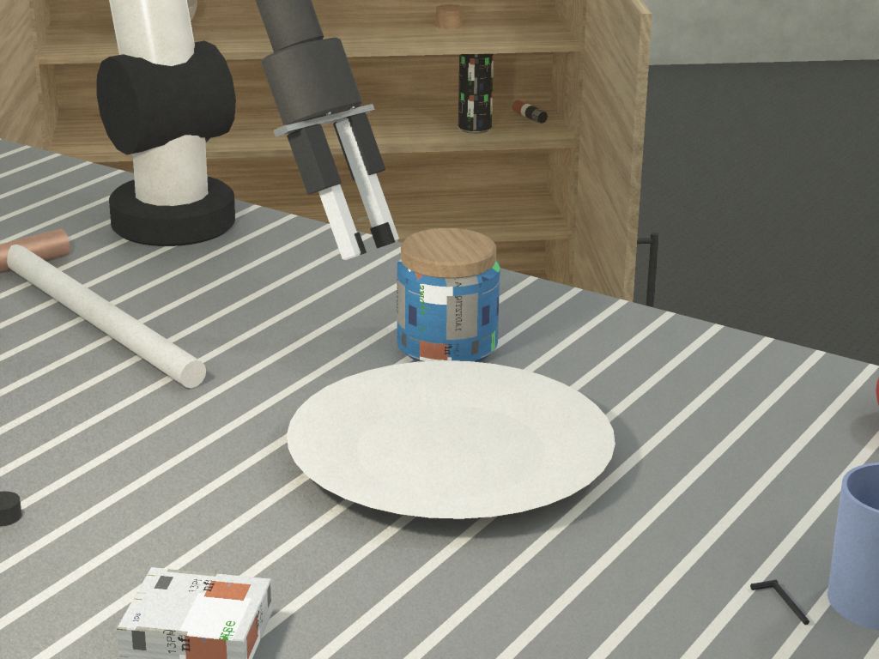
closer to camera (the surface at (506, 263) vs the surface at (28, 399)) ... surface at (28, 399)
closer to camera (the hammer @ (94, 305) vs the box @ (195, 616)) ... box
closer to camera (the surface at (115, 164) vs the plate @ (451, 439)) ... plate @ (451, 439)
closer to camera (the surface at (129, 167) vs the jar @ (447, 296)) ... jar @ (447, 296)
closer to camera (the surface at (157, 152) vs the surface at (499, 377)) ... surface at (499, 377)
